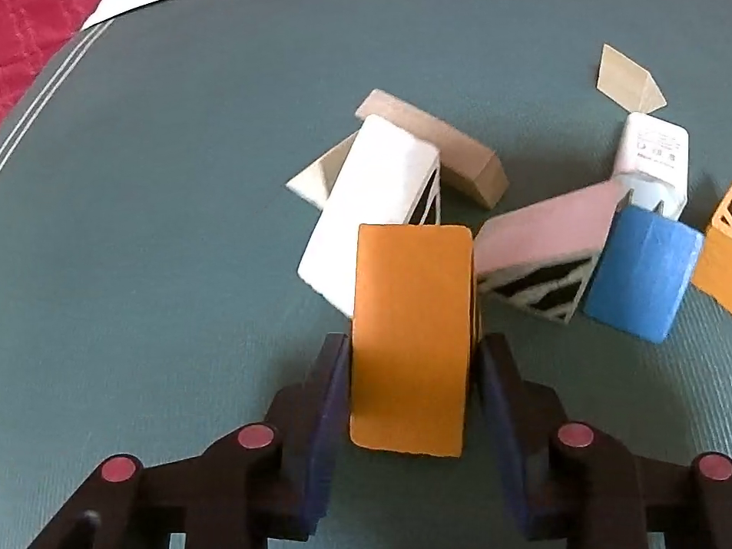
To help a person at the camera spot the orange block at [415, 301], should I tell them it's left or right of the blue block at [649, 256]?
left
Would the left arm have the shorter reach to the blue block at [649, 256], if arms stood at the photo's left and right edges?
no
